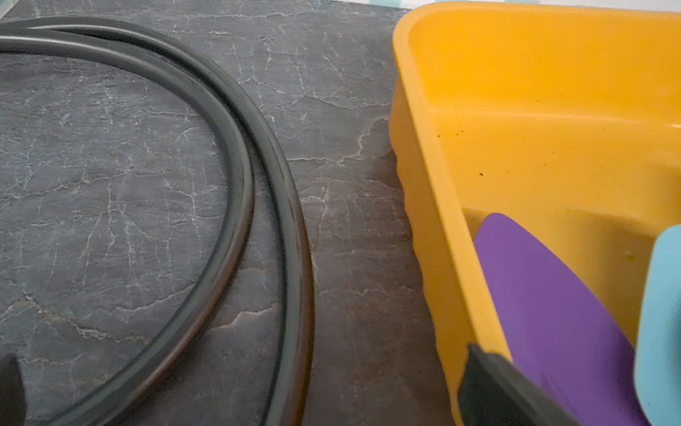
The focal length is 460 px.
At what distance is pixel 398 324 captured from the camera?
229 millimetres

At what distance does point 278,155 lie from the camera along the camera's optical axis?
25.4 cm

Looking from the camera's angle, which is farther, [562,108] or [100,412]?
[562,108]

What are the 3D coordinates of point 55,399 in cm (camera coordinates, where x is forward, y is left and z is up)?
(17.5, 11.3, -7.0)

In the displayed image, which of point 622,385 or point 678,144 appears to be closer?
point 622,385

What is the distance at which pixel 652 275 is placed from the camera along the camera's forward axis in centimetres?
23.8

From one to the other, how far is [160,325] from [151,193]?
71mm

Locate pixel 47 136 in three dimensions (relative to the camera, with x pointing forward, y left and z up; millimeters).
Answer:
(244, 177, 41)

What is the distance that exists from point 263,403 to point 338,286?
0.062 metres

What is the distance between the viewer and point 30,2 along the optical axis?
319mm

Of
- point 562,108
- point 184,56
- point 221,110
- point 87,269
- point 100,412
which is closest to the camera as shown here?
point 100,412

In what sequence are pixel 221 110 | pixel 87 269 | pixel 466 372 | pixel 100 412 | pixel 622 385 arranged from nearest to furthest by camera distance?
pixel 466 372, pixel 100 412, pixel 87 269, pixel 622 385, pixel 221 110

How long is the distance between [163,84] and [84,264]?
0.427 ft

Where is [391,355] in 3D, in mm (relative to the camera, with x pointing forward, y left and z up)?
(220, -19, -55)

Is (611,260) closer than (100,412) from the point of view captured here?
No

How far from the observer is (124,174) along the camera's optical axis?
241mm

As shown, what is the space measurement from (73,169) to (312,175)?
0.139 m

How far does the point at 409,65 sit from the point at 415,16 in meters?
0.045

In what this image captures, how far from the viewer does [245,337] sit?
208mm

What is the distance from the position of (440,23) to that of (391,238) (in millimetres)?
117

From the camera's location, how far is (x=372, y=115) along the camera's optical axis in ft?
1.017

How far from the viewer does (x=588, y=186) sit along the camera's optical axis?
11.83 inches

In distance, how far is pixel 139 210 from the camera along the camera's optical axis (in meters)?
0.231
